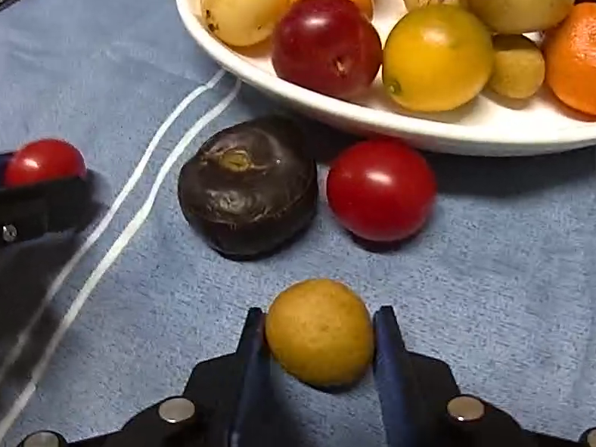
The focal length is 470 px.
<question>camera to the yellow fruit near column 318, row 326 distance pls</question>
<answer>10.7 cm.</answer>
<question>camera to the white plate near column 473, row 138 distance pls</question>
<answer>12.4 cm.</answer>
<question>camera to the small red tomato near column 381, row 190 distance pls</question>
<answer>12.9 cm.</answer>
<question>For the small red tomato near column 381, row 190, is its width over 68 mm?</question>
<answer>No.</answer>
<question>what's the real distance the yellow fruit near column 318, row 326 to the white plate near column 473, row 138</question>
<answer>6.6 cm.</answer>
